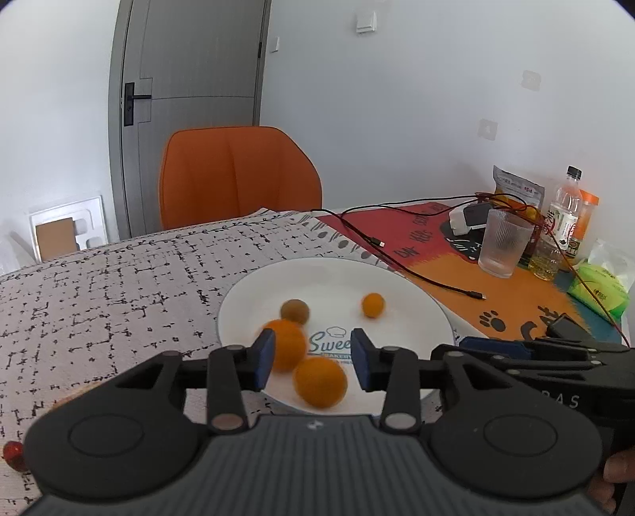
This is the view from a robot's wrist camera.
Pixel x=470, y=244 sits 553 millimeters from the camera.
The distance separating pixel x=282, y=375 and pixel x=165, y=88 is roughly 1615 millimeters.
The straight-line distance between pixel x=127, y=258 and pixel x=65, y=227 is 1306 millimeters.
The depth at pixel x=187, y=62 is 1199 millimeters.
